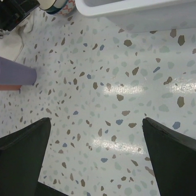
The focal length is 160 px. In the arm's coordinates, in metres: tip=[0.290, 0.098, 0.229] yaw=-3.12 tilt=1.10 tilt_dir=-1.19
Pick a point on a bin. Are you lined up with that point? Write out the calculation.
Bin: pixel (147, 14)
Spot straight below the gripper: (157, 118)
Error right in the picture ~ 0.019 m, ignoring height (the point only appears left of the landing spot because of the viewpoint)
Error up in the picture ~ 0.161 m
Picture right, in the arm's axes = (cos(yaw), sin(yaw)) = (cos(-3.12), sin(-3.12)) = (-1.000, -0.022)
Picture up, in the arm's axes = (-sin(yaw), cos(yaw)) = (0.022, -1.000)
Move = error right * picture right + error up * picture up = 0.019 * (-1.000, -0.022) + 0.161 * (0.022, -1.000) = (-0.015, -0.161) m
Goal = tip + move = (0.290, 0.098) + (-0.015, -0.161) = (0.275, -0.063) m
Length of the move = sqrt((-0.015)**2 + (-0.161)**2) = 0.162 m
Lined up (within 0.02 m)? 0.162 >= 0.02, so no
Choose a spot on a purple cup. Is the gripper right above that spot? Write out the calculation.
Purple cup: pixel (10, 71)
Spot straight below the gripper: (157, 118)
Error right in the picture ~ -0.384 m
Error up in the picture ~ 0.139 m
Picture right, in the arm's axes = (cos(yaw), sin(yaw)) = (cos(-3.12), sin(-3.12)) = (-1.000, -0.022)
Picture up, in the arm's axes = (-sin(yaw), cos(yaw)) = (0.022, -1.000)
Move = error right * picture right + error up * picture up = -0.384 * (-1.000, -0.022) + 0.139 * (0.022, -1.000) = (0.387, -0.131) m
Goal = tip + move = (0.290, 0.098) + (0.387, -0.131) = (0.677, -0.033) m
Length of the move = sqrt(0.387**2 + (-0.131)**2) = 0.409 m
Lined up (within 0.02 m)? 0.409 >= 0.02, so no
